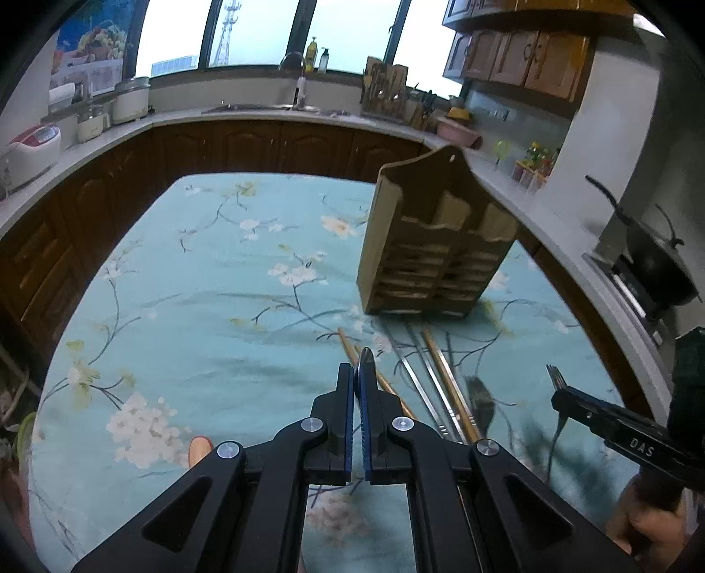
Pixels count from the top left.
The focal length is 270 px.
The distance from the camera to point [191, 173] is 111 cm.
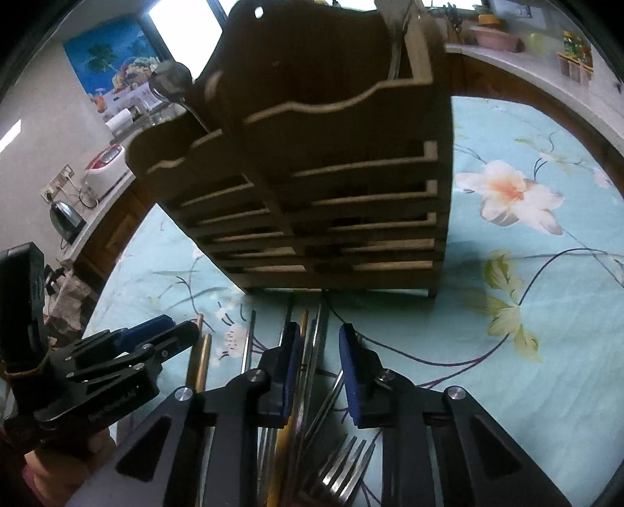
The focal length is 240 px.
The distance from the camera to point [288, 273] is 14 cm.
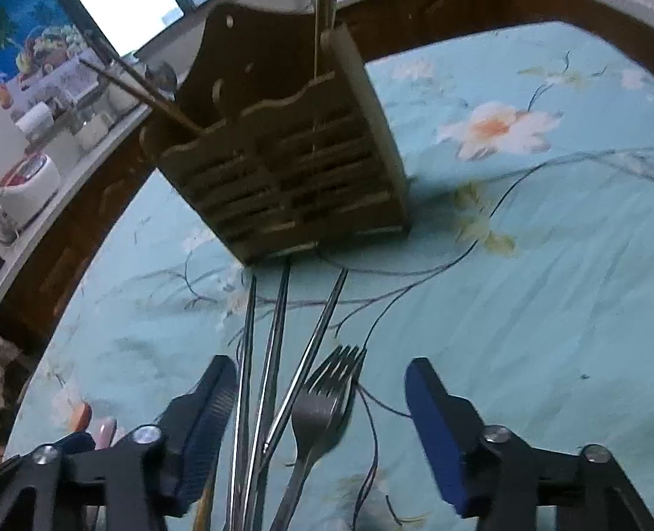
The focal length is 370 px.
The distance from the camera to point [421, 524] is 12 cm.
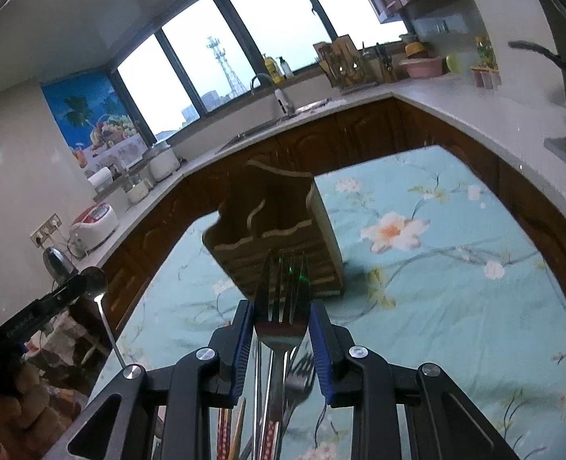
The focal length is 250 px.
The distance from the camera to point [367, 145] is 129 cm.
